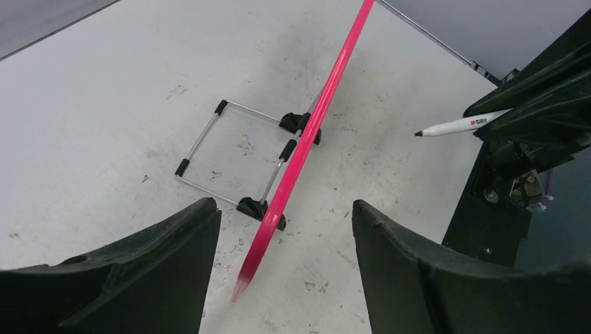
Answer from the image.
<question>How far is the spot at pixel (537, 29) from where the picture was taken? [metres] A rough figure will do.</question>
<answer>0.63 metres</answer>
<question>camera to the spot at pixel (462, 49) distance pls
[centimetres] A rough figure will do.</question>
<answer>75 centimetres</answer>
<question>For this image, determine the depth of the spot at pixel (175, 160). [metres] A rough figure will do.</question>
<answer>0.44 metres</answer>
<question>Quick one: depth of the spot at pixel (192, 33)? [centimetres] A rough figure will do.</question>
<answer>54 centimetres</answer>
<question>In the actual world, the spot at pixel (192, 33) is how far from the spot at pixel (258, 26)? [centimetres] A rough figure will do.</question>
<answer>13 centimetres</answer>
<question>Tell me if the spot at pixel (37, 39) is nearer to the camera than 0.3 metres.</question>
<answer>nope</answer>
